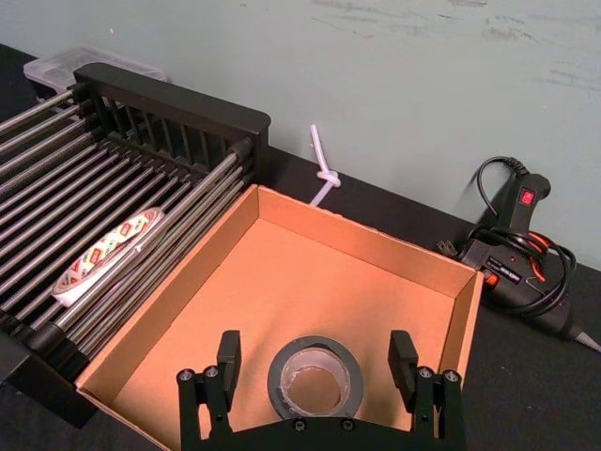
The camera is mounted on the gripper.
> At which pixel can you see the roll, and how far away, in mm?
(283, 371), 231 mm
> What's the distance between the point at (87, 159) and the point at (436, 205)? (in mm) Roughly is fine. Just the number.
374
> How far back from the lens is the point at (150, 420)? (in mm) Roughly is fine. Just the number.
233
